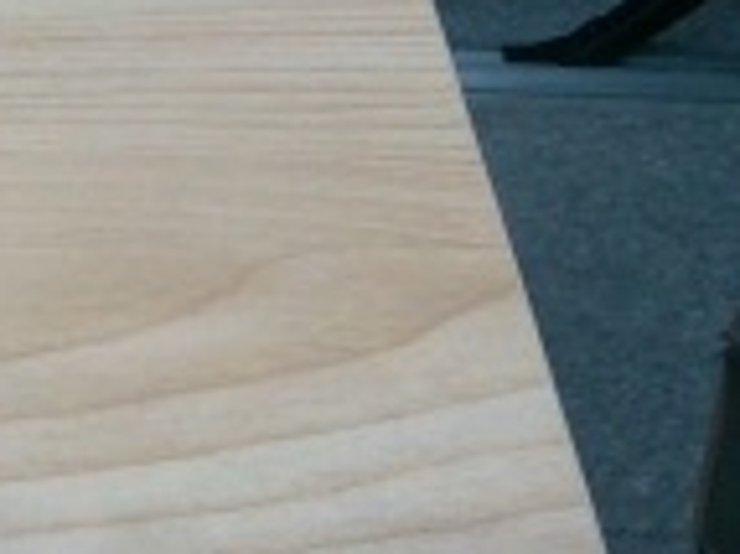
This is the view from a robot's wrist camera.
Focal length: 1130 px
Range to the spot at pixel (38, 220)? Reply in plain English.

Its depth is about 18.3 cm.

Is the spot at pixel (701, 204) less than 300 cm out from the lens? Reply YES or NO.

YES

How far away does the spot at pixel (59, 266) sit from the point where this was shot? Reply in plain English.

I'd say 17.5 cm.

